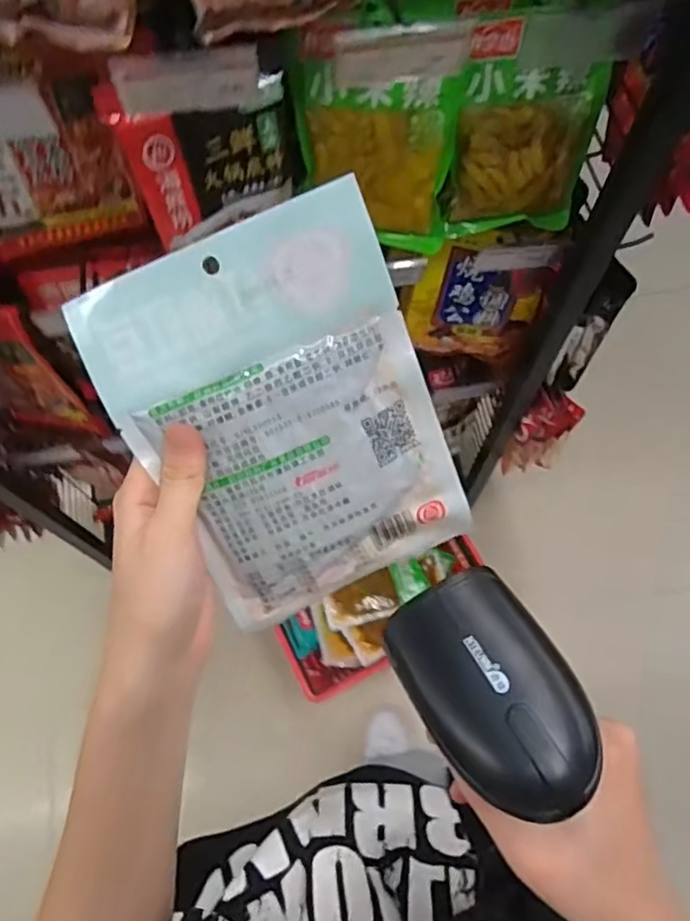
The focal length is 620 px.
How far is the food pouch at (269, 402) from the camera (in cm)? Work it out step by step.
Edges: (208, 236), (365, 577)
Actual size ≈ 18.5 cm
Size in pixels = √((365 - 208)² + (577 - 236)²) = 375 px
Distance from the camera = focal length × actual size / size in pixels = 620 × 18.5 / 375 = 30.6 cm
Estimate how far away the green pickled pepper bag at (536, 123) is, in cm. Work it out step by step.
Edges: (536, 11), (493, 228)
Actual size ≈ 22.0 cm
Size in pixels = √((536 - 493)² + (228 - 11)²) = 221 px
Distance from the camera = focal length × actual size / size in pixels = 620 × 22.0 / 221 = 61.7 cm
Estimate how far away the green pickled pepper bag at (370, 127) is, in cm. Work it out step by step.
Edges: (394, 26), (395, 247)
Actual size ≈ 21.6 cm
Size in pixels = √((395 - 394)² + (247 - 26)²) = 221 px
Distance from the camera = focal length × actual size / size in pixels = 620 × 21.6 / 221 = 60.6 cm
